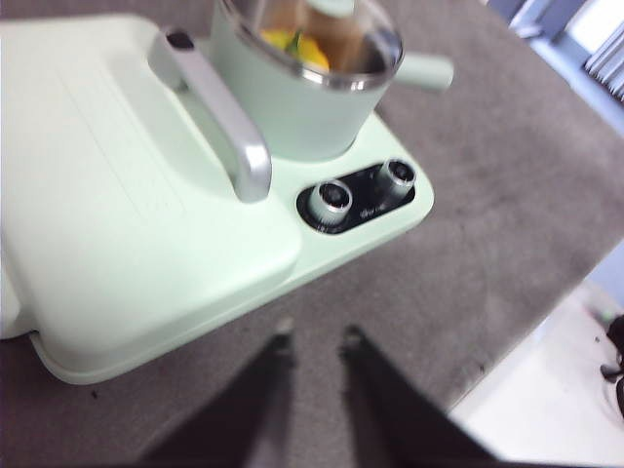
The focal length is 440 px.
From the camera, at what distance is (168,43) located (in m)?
0.303

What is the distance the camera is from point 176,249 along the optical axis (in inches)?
10.48

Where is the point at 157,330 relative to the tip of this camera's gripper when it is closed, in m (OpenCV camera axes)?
(-0.091, 0.024, 0.124)

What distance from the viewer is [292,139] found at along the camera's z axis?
0.363m

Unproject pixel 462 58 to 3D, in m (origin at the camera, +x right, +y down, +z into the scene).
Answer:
(0.237, -0.291, 0.736)

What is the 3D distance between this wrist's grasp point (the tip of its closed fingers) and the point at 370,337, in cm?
26.9

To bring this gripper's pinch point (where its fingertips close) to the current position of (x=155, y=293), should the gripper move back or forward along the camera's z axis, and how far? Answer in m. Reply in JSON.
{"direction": "forward", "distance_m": 0.126}

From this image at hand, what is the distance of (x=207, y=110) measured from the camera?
0.954 ft

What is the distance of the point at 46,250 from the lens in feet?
0.791

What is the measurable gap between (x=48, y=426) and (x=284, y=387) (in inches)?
9.54

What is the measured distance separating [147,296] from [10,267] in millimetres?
72

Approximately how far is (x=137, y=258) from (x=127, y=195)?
44 mm

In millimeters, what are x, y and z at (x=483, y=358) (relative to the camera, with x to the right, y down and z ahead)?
(152, 115, 413)

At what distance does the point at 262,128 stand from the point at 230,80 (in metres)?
0.043

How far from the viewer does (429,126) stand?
596 millimetres

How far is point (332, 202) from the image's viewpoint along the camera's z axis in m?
0.354

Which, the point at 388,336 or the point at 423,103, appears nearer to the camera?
the point at 388,336

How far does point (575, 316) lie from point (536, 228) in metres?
0.115

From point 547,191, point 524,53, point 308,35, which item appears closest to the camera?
point 308,35

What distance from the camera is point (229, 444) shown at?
7.1cm

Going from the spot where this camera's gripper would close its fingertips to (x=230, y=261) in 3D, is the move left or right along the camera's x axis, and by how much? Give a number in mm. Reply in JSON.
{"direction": "left", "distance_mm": 56}

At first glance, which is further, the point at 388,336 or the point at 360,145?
the point at 360,145

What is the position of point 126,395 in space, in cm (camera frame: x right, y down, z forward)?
(-12.6, 10.5, 29.1)

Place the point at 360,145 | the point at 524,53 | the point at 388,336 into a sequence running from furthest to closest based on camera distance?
1. the point at 524,53
2. the point at 360,145
3. the point at 388,336

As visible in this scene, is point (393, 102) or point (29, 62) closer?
point (29, 62)

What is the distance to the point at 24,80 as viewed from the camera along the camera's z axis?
0.295 m

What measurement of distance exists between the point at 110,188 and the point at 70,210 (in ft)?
0.085
